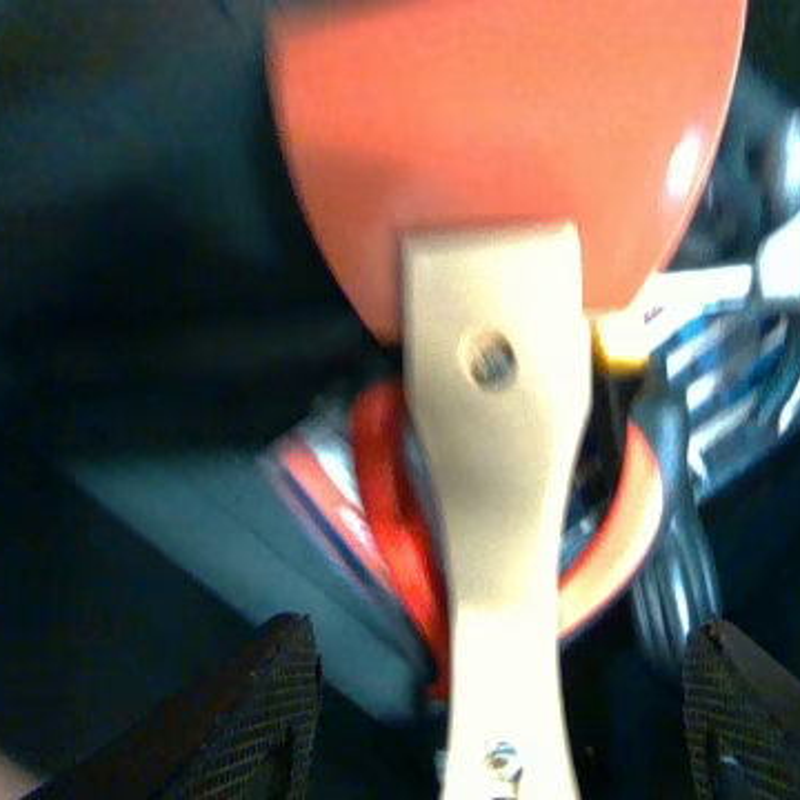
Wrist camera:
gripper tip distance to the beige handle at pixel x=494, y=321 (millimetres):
62
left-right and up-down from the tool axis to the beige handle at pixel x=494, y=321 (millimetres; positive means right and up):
(-2, 27)
